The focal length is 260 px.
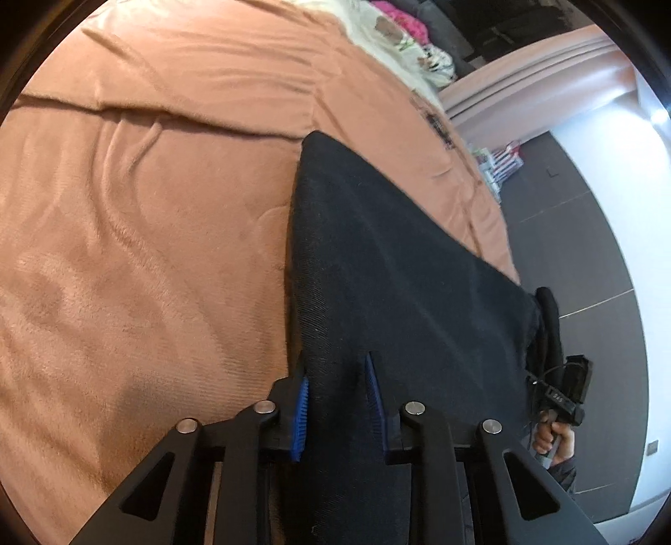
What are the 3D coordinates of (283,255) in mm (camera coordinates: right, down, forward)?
(-30, -19, 141)

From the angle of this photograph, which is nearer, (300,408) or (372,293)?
(300,408)

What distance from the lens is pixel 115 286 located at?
0.267ft

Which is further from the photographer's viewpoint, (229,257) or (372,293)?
(372,293)

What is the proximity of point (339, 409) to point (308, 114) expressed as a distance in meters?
0.249

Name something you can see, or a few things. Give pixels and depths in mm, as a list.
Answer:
- orange-brown blanket [147, 209]: 100 mm

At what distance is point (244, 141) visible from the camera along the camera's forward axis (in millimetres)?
150

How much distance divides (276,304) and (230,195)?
0.068m

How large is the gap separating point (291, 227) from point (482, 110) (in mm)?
1669

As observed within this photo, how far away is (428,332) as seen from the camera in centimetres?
17.6

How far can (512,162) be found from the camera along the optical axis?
1294mm

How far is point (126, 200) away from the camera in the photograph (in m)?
0.093

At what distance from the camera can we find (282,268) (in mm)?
139

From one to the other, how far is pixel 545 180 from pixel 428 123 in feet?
4.562

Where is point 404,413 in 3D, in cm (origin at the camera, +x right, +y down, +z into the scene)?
(2.1, 3.8, 7.1)

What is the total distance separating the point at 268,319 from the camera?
126mm

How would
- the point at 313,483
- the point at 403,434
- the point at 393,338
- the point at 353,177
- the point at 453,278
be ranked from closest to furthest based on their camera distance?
the point at 403,434 < the point at 313,483 < the point at 393,338 < the point at 353,177 < the point at 453,278

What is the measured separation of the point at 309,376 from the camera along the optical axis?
10.0 cm
